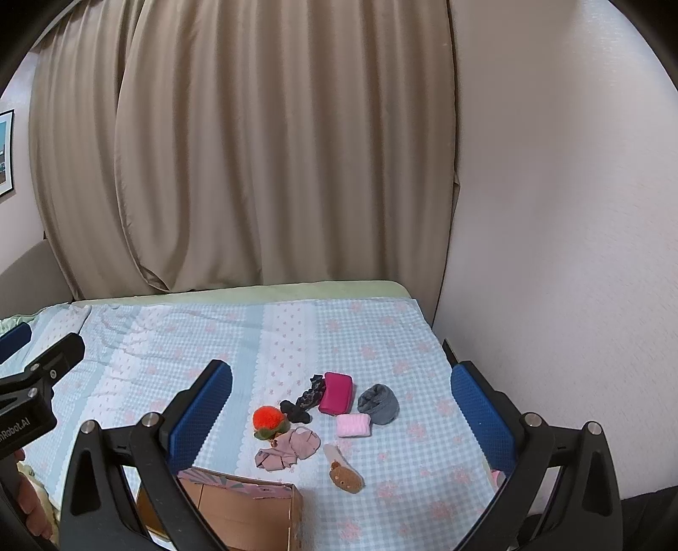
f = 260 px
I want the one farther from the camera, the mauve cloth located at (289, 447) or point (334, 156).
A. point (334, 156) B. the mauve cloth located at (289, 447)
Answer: A
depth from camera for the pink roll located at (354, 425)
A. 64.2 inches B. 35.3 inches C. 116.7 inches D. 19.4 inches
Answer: D
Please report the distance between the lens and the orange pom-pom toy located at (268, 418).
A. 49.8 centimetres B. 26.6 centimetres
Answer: A
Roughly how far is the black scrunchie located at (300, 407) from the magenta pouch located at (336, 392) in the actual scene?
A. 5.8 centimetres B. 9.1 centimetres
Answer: B
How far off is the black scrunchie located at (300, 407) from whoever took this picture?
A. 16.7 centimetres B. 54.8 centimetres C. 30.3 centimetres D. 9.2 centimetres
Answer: B
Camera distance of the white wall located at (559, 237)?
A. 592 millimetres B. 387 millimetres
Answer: B
